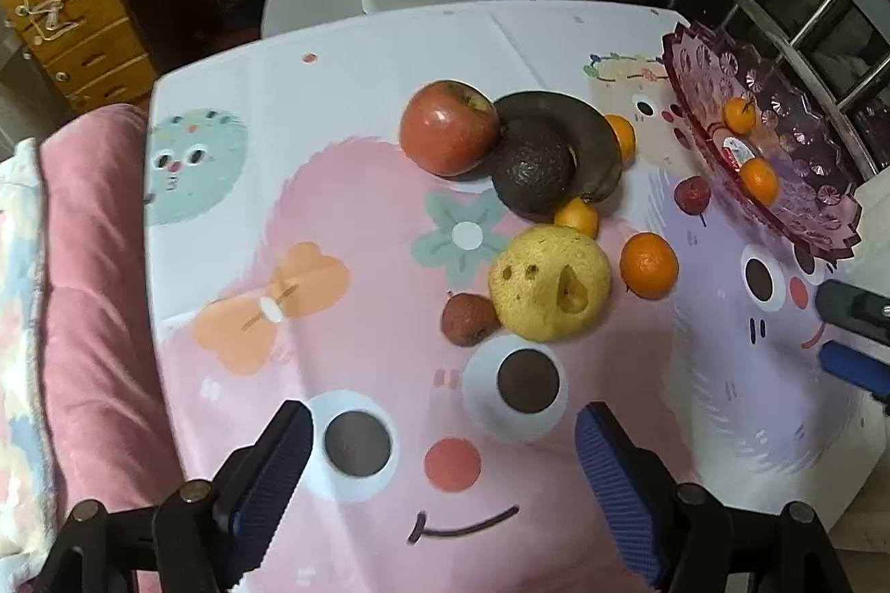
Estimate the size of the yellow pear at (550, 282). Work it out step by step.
Physical size ≈ 6.5 cm
Edges: (550, 224), (550, 342)
Size in the image = 342 - 224 = 118 px
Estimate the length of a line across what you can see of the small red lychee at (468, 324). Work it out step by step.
Physical size ≈ 3.1 cm
Edges: (457, 294), (476, 343)
Size in the image = √((476 - 457)² + (343 - 294)²) = 53 px
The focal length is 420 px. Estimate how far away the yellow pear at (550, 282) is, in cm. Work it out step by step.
Distance = focal length × physical size / size in the image = 420 × 6.5 / 118 = 23.1 cm
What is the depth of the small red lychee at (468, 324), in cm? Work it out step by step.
Distance = focal length × physical size / size in the image = 420 × 3.1 / 53 = 24.6 cm
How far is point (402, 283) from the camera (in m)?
0.267
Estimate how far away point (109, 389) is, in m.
0.359
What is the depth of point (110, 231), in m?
0.414
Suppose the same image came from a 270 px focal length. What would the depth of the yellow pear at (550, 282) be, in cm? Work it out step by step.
Distance = focal length × physical size / size in the image = 270 × 6.5 / 118 = 14.9 cm
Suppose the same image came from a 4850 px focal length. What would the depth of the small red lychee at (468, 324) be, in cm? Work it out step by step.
Distance = focal length × physical size / size in the image = 4850 × 3.1 / 53 = 283.7 cm
